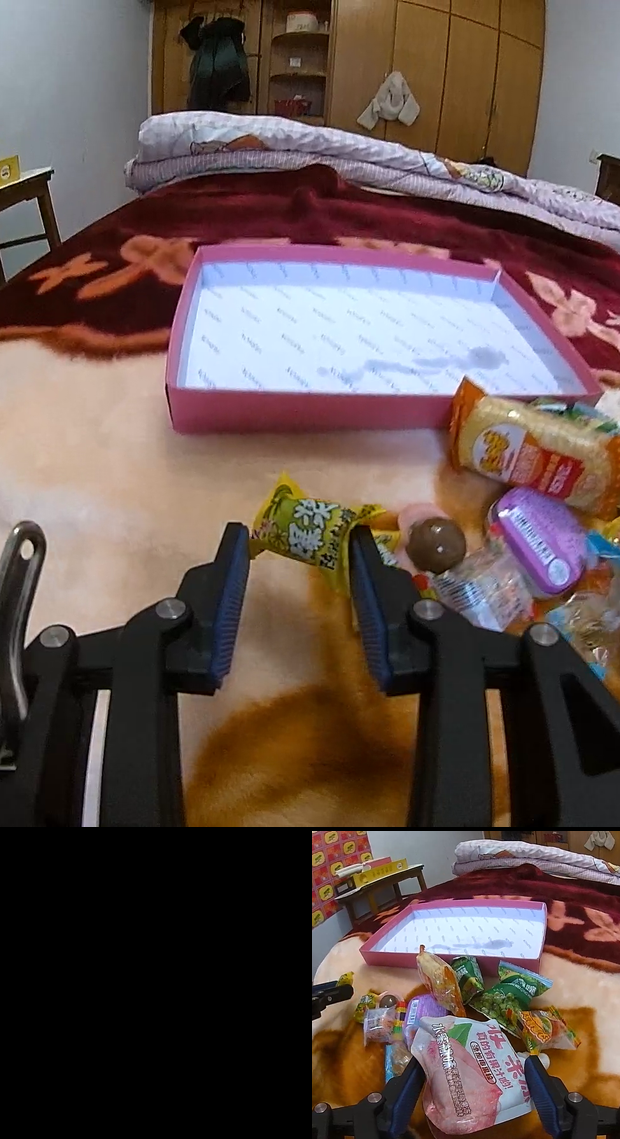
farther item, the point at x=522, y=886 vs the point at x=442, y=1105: point at x=522, y=886
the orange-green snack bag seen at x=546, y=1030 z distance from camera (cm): 14
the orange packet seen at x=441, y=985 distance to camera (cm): 17
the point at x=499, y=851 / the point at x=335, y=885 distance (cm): 118
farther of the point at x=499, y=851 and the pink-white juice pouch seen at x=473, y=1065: point at x=499, y=851
